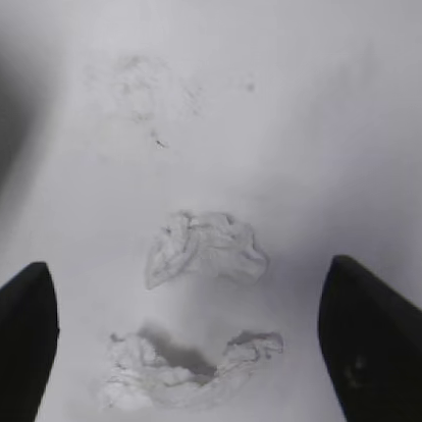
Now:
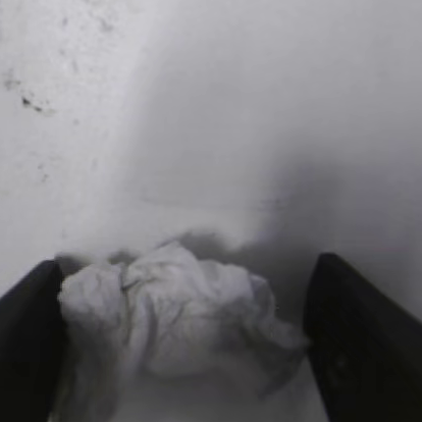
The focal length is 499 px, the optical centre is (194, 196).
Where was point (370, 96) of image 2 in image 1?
[317, 176]
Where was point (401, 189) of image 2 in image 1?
[328, 216]
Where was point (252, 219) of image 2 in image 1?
[264, 222]
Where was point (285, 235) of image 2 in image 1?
[277, 231]
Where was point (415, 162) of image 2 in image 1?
[334, 205]
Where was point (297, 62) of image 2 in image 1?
[288, 159]
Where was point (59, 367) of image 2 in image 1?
on the gripper
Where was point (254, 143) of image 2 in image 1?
[268, 190]
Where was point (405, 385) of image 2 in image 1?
on the gripper
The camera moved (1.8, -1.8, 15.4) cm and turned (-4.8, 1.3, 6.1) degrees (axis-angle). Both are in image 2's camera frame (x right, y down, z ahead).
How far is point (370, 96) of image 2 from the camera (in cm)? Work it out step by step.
Same point in image 1: (317, 176)
Lens distortion: small
With the camera's turn undone = (317, 176) rotated by (4.8, -1.3, -6.1) degrees = (301, 122)
Disparity in x = 301 - 370 = -69 px
Pixels from centre = 301 - 194 = 107 px
Depth = (focal length · move right - pixels from centre · move ahead) / disparity = (499 · 1.8 - 107 · 15.4) / (-69) = (898.2 - 1647.8) / (-69) = -749.6 / (-69) = 10.9 cm
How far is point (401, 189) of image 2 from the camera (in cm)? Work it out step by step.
Same point in image 1: (328, 216)
Lens distortion: small
With the camera's turn undone = (328, 216) rotated by (4.8, -1.3, -6.1) degrees = (315, 161)
Disparity in x = 315 - 401 = -86 px
Pixels from centre = 315 - 194 = 121 px
Depth = (focal length · move right - pixels from centre · move ahead) / disparity = (499 · 1.8 - 121 · 15.4) / (-86) = (898.2 - 1863.4) / (-86) = -965.2 / (-86) = 11.2 cm
